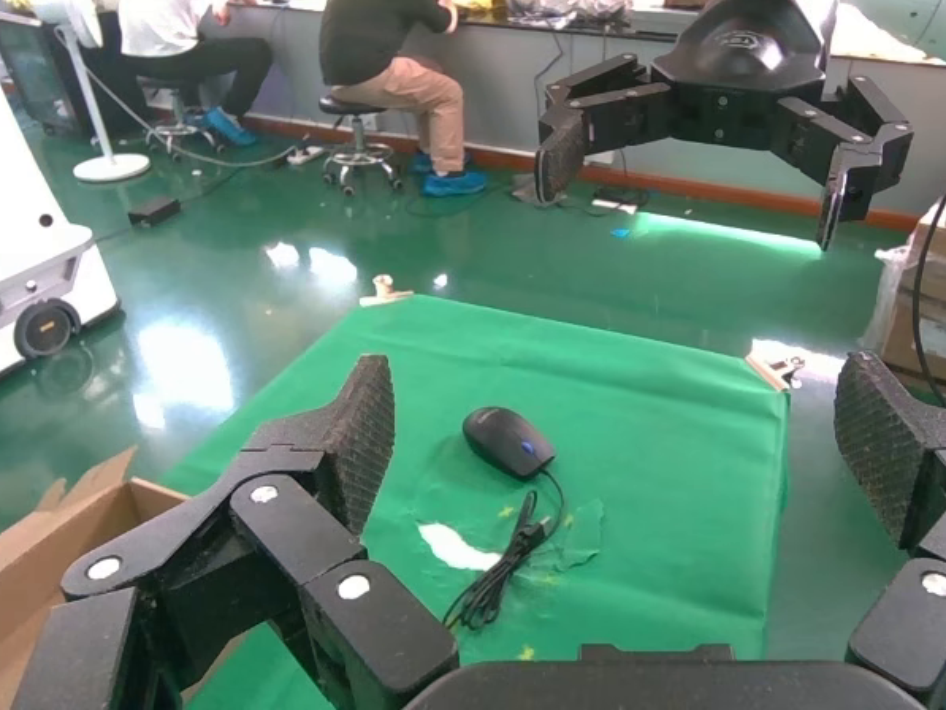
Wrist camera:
The mouse seen at (507,439) is approximately 0.059 meters in width.
The longest side of the mouse seen at (507,439) is approximately 0.089 meters.
